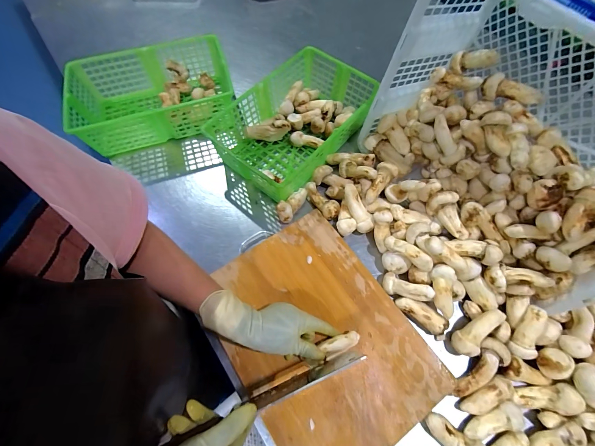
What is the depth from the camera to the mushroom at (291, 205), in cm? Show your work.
Edge pixels: (304, 188), (280, 222)
Physical span across the view ≈ 8.3 cm
Span in the image = sqrt((304 - 280)^2 + (222 - 188)^2) = 42 px
Focal length ≈ 280 px
Distance = focal length * physical span / span in the image = 280 * 8.3 / 42 = 55.3 cm
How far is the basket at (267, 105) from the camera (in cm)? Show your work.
Edge pixels: (235, 173), (346, 64)
Physical span across the view ≈ 34.1 cm
Span in the image = sqrt((346 - 235)^2 + (173 - 64)^2) = 156 px
Distance = focal length * physical span / span in the image = 280 * 34.1 / 156 = 61.2 cm
